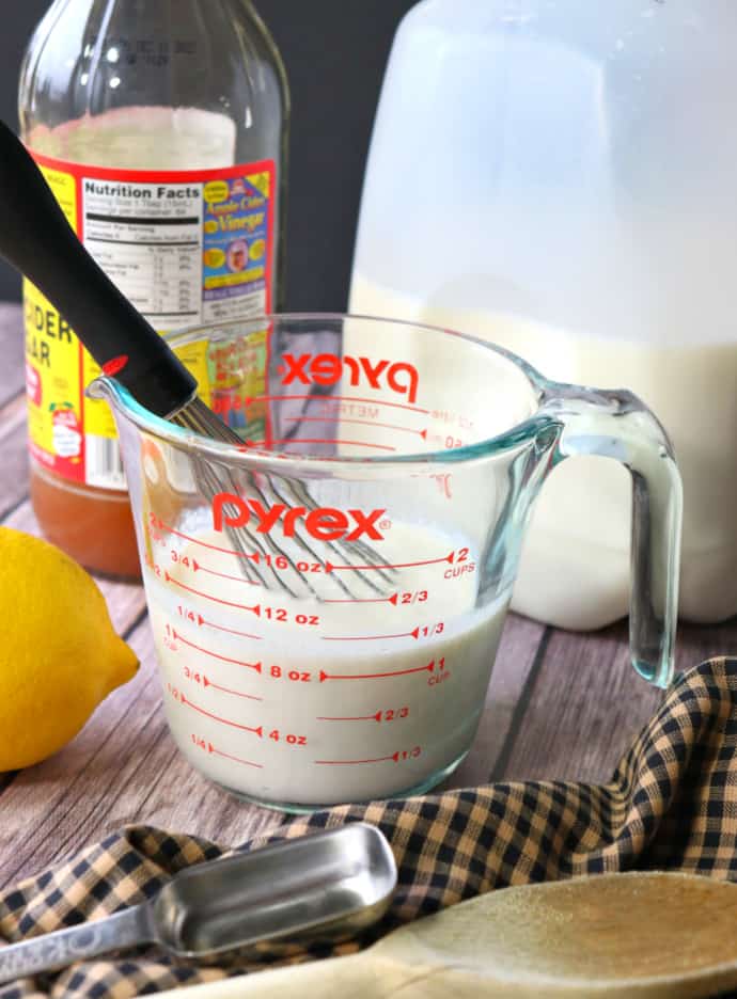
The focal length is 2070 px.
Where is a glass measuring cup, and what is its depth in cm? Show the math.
Position in the image: (363, 546)
Edge pixels: (162, 675), (628, 393)
Span in the image = √((628 - 162)² + (675 - 393)²) = 545 px
Real span ≈ 14.9 cm
Distance = focal length · real span / span in the image = 2070 · 14.9 / 545 = 56.6 cm
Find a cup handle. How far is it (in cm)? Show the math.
Position in the image: (649, 507)
Edge pixels: (600, 390), (669, 682)
Span in the image = √((669 - 600)² + (682 - 390)²) = 300 px
Real span ≈ 8.5 cm
Distance = focal length · real span / span in the image = 2070 · 8.5 / 300 = 58.6 cm
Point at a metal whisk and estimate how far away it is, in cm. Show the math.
Position in the image: (267, 498)
Edge pixels: (173, 415), (350, 595)
Span in the image = √((350 - 173)² + (595 - 415)²) = 252 px
Real span ≈ 6.7 cm
Distance = focal length · real span / span in the image = 2070 · 6.7 / 252 = 55.0 cm
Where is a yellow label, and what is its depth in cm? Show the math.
Position in the image: (155, 285)
Edge pixels: (46, 464), (232, 167)
Span in the image = √((232 - 46)² + (464 - 167)²) = 350 px
Real span ≈ 11.2 cm
Distance = focal length · real span / span in the image = 2070 · 11.2 / 350 = 66.2 cm
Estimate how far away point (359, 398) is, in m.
0.655
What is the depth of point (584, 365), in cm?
63.9
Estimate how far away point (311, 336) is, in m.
0.631
